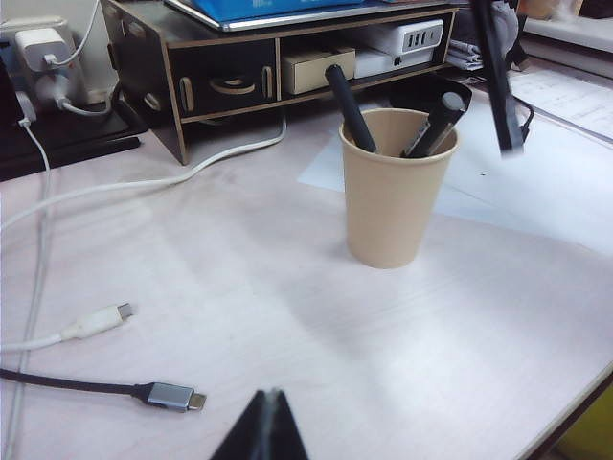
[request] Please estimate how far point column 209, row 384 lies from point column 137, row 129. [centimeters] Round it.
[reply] 33 centimetres
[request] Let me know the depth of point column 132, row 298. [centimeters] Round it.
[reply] 28 centimetres
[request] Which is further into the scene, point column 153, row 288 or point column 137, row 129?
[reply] point column 137, row 129
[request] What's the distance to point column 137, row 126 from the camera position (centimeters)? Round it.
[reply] 48 centimetres
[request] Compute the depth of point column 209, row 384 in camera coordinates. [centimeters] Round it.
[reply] 23 centimetres
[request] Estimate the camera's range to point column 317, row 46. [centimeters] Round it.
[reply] 48 centimetres
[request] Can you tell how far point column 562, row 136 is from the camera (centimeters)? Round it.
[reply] 49 centimetres
